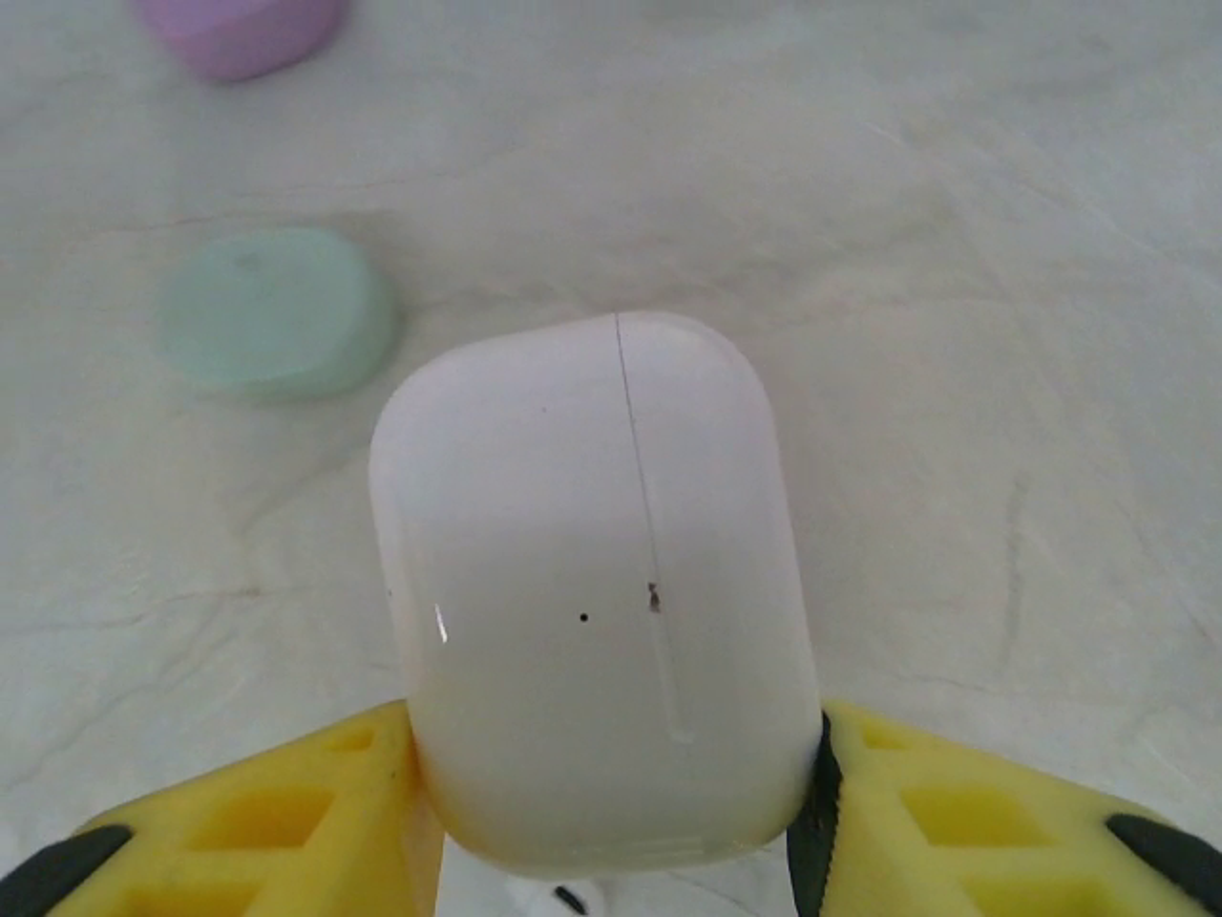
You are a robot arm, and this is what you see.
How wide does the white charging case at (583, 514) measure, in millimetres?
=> A grasp on the white charging case at (583, 514) requires a jaw opening of about 42 millimeters.
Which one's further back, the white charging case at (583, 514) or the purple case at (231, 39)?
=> Depth comparison of the white charging case at (583, 514) and the purple case at (231, 39): the farther is the purple case.
